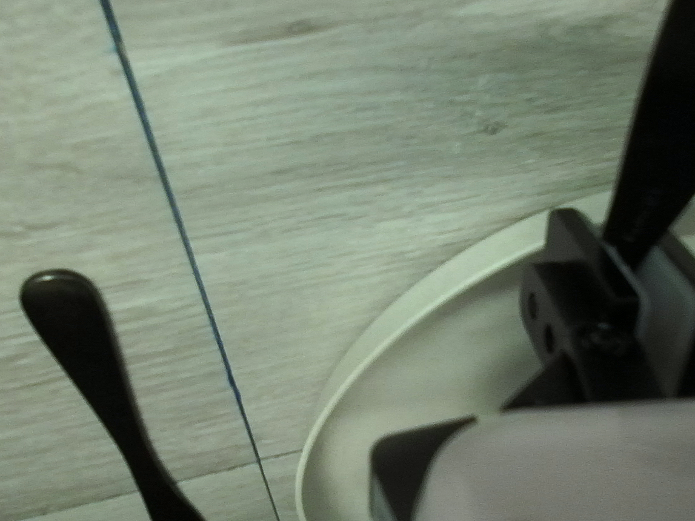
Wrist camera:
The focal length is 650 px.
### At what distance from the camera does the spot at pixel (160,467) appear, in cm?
The depth is 26.1 cm.

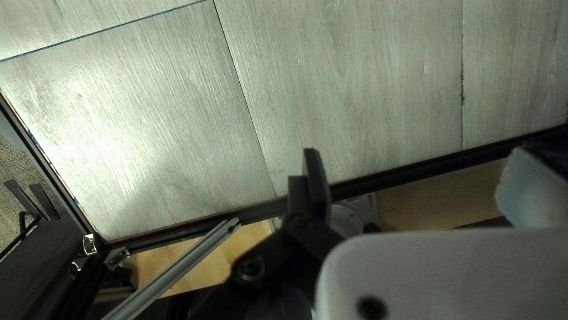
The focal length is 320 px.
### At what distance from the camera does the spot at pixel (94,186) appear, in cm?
The depth is 49.3 cm.

